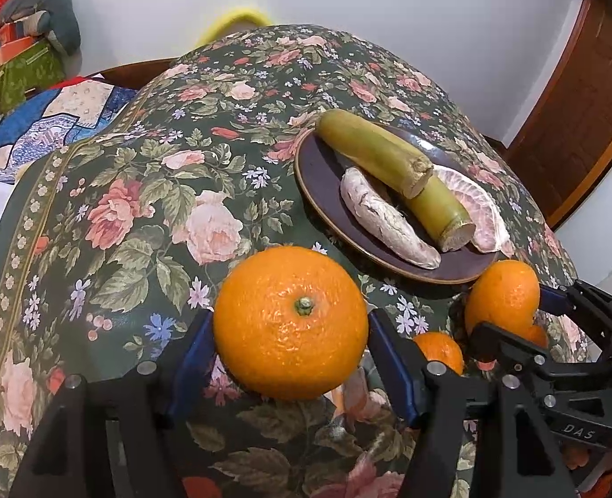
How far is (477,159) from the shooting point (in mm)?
335

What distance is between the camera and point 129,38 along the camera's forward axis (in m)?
0.824

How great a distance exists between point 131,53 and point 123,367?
152.8cm

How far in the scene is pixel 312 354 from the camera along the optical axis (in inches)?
3.51

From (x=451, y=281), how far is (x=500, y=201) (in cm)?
19.7

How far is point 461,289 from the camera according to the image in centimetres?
18.3

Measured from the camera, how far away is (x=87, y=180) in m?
0.162

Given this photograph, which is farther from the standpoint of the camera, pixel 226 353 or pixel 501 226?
pixel 501 226

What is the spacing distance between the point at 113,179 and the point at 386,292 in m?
0.204

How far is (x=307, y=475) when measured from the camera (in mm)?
93

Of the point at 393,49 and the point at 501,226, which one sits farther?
the point at 393,49

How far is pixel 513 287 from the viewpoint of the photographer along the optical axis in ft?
0.420

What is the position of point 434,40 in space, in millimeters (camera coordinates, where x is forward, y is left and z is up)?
(1087, -752, 1172)

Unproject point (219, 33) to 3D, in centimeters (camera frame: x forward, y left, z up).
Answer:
(94.0, 39.5, 101.2)

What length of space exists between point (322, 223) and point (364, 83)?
13.05 inches

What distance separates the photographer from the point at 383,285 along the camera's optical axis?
6.59 inches

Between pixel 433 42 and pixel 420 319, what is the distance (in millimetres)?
1671

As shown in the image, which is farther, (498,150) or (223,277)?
(498,150)

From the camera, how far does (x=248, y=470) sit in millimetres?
89

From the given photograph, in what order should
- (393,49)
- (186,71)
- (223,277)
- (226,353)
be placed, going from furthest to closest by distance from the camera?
(393,49) → (186,71) → (223,277) → (226,353)

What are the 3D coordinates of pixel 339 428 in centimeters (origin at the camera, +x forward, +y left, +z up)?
(11.1, -1.7, -8.7)

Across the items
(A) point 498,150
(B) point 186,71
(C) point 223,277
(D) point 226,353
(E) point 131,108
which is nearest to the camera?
(D) point 226,353

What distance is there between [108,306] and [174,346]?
59mm
